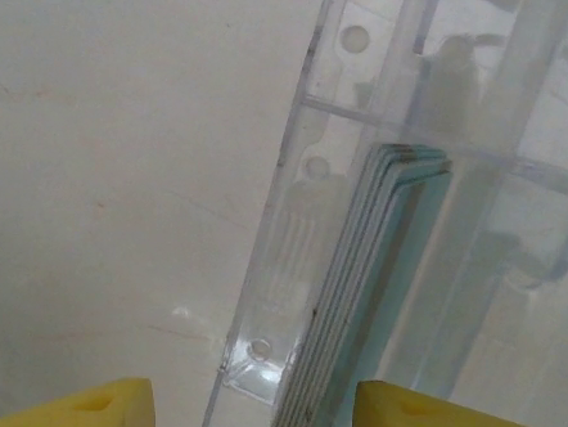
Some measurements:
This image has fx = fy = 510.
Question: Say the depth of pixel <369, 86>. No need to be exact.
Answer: 6 in.

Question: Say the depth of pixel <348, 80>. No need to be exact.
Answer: 6 in.

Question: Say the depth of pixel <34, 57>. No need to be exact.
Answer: 6 in.

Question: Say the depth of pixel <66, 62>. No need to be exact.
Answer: 6 in.

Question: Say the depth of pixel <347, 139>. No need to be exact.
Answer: 6 in.

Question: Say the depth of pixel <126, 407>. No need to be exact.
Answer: 3 in.

